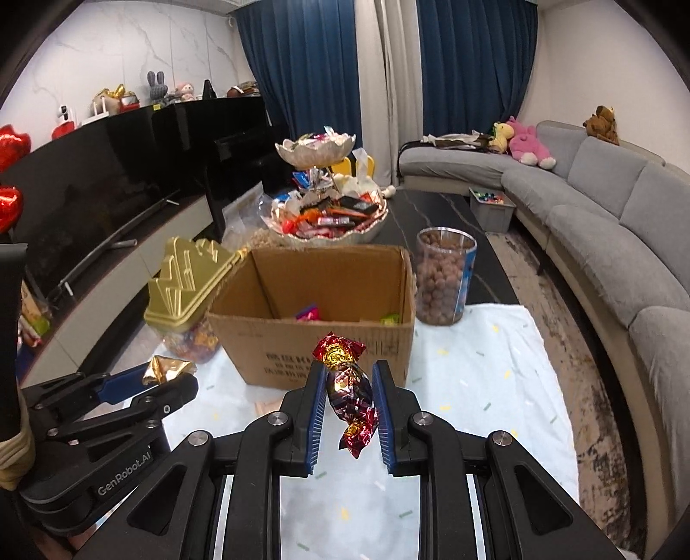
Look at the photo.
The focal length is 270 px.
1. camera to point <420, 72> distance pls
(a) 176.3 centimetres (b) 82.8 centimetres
(a) 176.3 centimetres
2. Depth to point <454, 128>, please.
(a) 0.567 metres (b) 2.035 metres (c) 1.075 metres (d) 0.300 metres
(b) 2.035 metres
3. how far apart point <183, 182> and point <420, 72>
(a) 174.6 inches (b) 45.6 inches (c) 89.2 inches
(c) 89.2 inches
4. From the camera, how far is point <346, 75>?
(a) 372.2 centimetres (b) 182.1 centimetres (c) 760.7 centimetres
(b) 182.1 centimetres
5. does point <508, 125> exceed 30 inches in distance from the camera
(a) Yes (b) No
(a) Yes
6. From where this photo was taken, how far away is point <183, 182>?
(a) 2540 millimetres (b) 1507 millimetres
(b) 1507 millimetres
